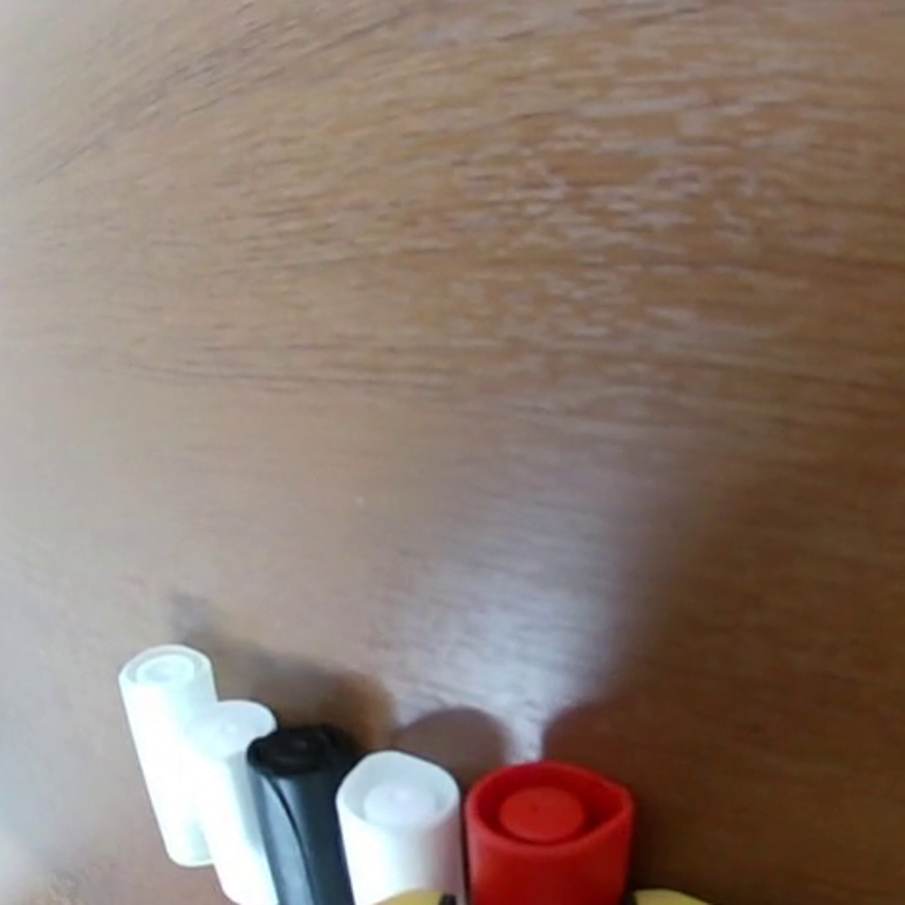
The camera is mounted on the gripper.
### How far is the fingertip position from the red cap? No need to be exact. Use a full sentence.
Measured from the fingertips, the red cap is 19 millimeters away.

